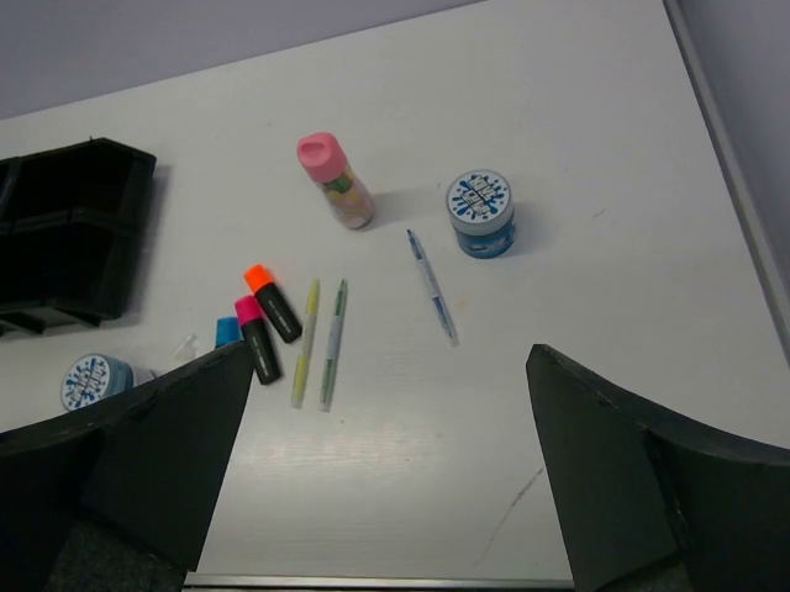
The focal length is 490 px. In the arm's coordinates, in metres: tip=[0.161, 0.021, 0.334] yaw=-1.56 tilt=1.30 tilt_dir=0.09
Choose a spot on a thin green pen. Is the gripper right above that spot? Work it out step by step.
Thin green pen: pixel (333, 348)
Spot straight below the gripper: (496, 454)
Offset right in the image ≈ -0.163 m
Offset up in the image ≈ 0.110 m
Image right, in the arm's axes = (cos(yaw), sin(yaw)) = (cos(-1.56), sin(-1.56)) = (0.011, -1.000)
Image up, in the arm's axes = (-sin(yaw), cos(yaw)) = (1.000, 0.011)
Move = offset right × image right + offset up × image up = -0.163 × (0.011, -1.000) + 0.110 × (1.000, 0.011) = (0.108, 0.164) m
New position = tip + move = (0.161, 0.021) + (0.108, 0.164) = (0.269, 0.185) m
Length of the move = √(0.108² + 0.164²) = 0.196 m
Lined up (within 0.02 m)? 0.196 ≥ 0.02, so no
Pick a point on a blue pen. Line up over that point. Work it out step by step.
Blue pen: pixel (435, 292)
Spot straight below the gripper: (496, 454)
Offset right in the image ≈ -0.052 m
Offset up in the image ≈ 0.163 m
Image right, in the arm's axes = (cos(yaw), sin(yaw)) = (cos(-1.56), sin(-1.56)) = (0.011, -1.000)
Image up, in the arm's axes = (-sin(yaw), cos(yaw)) = (1.000, 0.011)
Move = offset right × image right + offset up × image up = -0.052 × (0.011, -1.000) + 0.163 × (1.000, 0.011) = (0.162, 0.054) m
New position = tip + move = (0.161, 0.021) + (0.162, 0.054) = (0.323, 0.075) m
Length of the move = √(0.162² + 0.054²) = 0.171 m
Lined up before the move (within 0.02 m)? 0.171 ≥ 0.02, so no
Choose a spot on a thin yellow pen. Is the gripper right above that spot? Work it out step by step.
Thin yellow pen: pixel (303, 364)
Spot straight below the gripper: (496, 454)
Offset right in the image ≈ -0.196 m
Offset up in the image ≈ 0.094 m
Image right, in the arm's axes = (cos(yaw), sin(yaw)) = (cos(-1.56), sin(-1.56)) = (0.011, -1.000)
Image up, in the arm's axes = (-sin(yaw), cos(yaw)) = (1.000, 0.011)
Move = offset right × image right + offset up × image up = -0.196 × (0.011, -1.000) + 0.094 × (1.000, 0.011) = (0.092, 0.197) m
New position = tip + move = (0.161, 0.021) + (0.092, 0.197) = (0.253, 0.218) m
Length of the move = √(0.092² + 0.197²) = 0.217 m
Lined up (within 0.02 m)? 0.217 ≥ 0.02, so no
